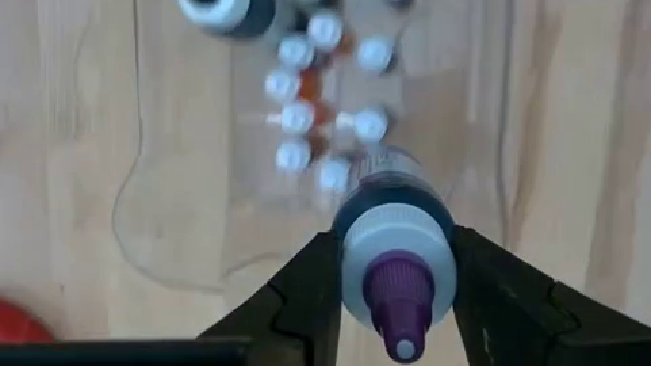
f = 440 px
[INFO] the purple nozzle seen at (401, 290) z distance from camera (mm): 87
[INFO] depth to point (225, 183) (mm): 299
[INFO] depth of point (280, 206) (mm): 292
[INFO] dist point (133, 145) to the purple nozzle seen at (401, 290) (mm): 273
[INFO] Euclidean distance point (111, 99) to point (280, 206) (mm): 140
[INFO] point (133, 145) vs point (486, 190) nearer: point (486, 190)
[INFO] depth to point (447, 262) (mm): 93
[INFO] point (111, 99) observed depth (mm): 308
